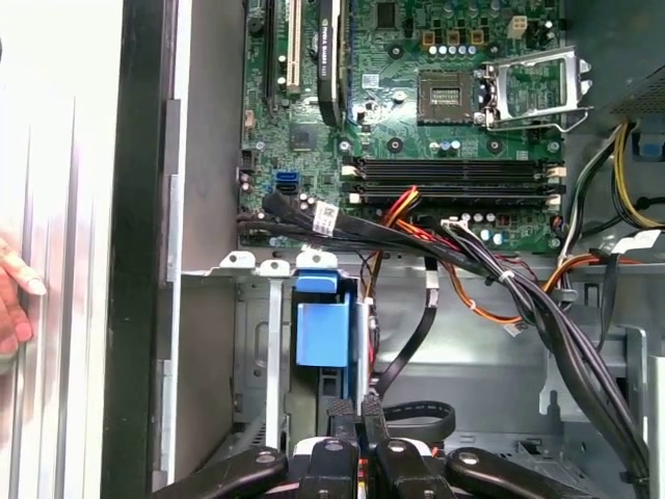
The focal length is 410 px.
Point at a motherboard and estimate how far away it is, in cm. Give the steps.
Location: (368, 96)
Edges: (242, 126), (543, 126)
Apparent size = 543 - 242 = 301 px
True size ≈ 22.5 cm
Distance from the camera = focal length · true size / apparent size = 410 · 22.5 / 301 = 30.6 cm
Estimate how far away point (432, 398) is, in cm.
32.2
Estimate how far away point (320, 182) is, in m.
0.319
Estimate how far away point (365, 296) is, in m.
0.263
